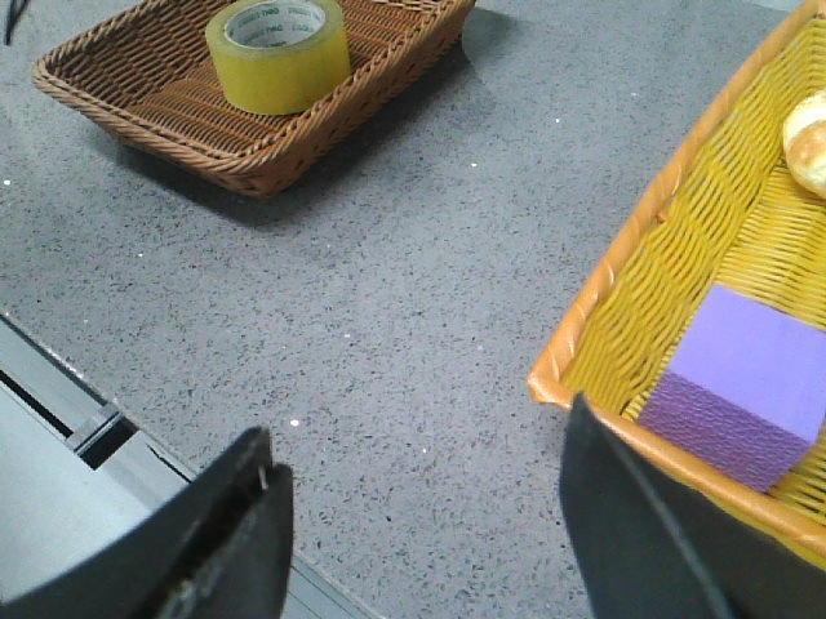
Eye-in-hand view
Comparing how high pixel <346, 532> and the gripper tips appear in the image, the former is lower.
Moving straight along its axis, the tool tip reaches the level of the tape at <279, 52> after 41.3 centimetres.
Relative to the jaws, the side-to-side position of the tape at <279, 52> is 10.3 centimetres left.
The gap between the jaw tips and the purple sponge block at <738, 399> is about 19.3 centimetres.
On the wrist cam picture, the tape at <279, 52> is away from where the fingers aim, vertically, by 7.3 centimetres up.
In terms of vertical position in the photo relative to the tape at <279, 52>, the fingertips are further down.
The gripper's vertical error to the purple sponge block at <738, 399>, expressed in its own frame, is 5.9 centimetres down.
